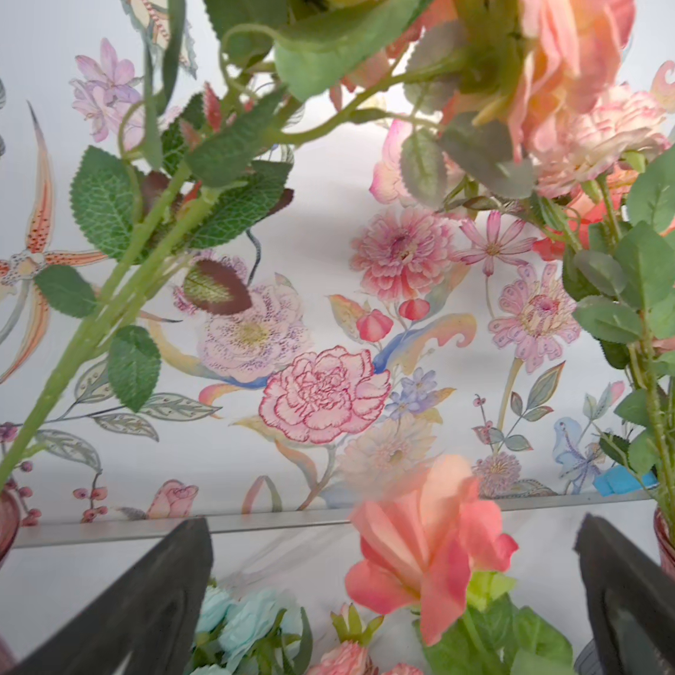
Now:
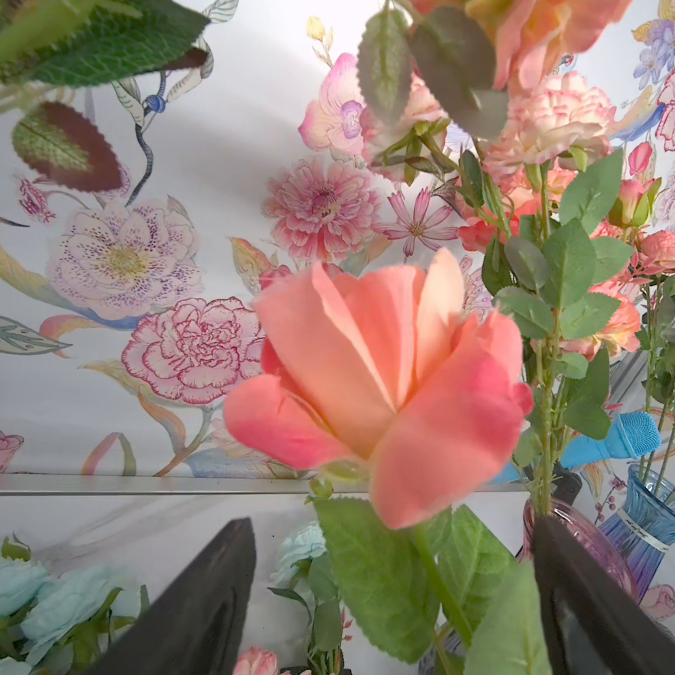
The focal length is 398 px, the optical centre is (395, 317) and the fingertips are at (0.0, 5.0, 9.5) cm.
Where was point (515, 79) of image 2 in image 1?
[533, 148]
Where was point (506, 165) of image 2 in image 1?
[561, 186]
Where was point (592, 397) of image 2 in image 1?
out of view
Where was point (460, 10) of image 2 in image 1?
[475, 112]
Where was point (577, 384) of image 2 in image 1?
out of view
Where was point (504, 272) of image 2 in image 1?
[583, 281]
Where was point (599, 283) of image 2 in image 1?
out of view
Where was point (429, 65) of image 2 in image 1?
[459, 154]
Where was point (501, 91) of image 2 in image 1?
[523, 159]
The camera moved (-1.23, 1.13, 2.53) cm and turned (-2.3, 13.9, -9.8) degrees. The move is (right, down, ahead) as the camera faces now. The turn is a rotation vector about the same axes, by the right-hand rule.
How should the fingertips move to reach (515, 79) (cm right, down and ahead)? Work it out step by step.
In image 1: (533, 148)
Lens distortion: small
With the camera's turn undone = (533, 148) rotated by (2.3, -13.9, 9.8) degrees = (460, 157)
Disparity in y = 157 − 79 = 78 px
Pixels from centre = 157 − 317 = -160 px
Depth = (focal length × move down − pixels from centre × move ahead) / disparity = (398 × 1.13 − (-160) × 2.53) / 78 = (449.74 − (-404.8)) / 78 = 854.54 / 78 = 11.0 cm
Right of the camera ≈ 3.3 cm
Down from the camera ≈ -6.2 cm
From the fingertips = (right, down, depth) − fingertips = (3.3, -6.2, 11.0) − (0.0, 5.0, 9.5) = (3.3, -11.2, 1.5) cm
Between the fingers? no
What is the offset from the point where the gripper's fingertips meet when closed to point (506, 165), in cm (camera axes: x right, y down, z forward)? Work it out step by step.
In image 1: (561, 186)
Lens distortion: small
With the camera's turn undone = (561, 186) rotated by (2.3, -13.9, 9.8) degrees = (477, 199)
Disparity in y = 199 − 165 = 34 px
Pixels from centre = 199 − 317 = -118 px
Depth = (focal length × move down − pixels from centre × move ahead) / disparity = (398 × 1.13 − (-118) × 2.53) / 34 = (449.74 − (-298.54)) / 34 = 748.28 / 34 = 22.0 cm
Right of the camera ≈ 6.1 cm
Down from the camera ≈ -7.9 cm
From the fingertips = (right, down, depth) − fingertips = (6.1, -7.9, 22.0) − (0.0, 5.0, 9.5) = (6.1, -12.9, 12.5) cm
Between the fingers? no
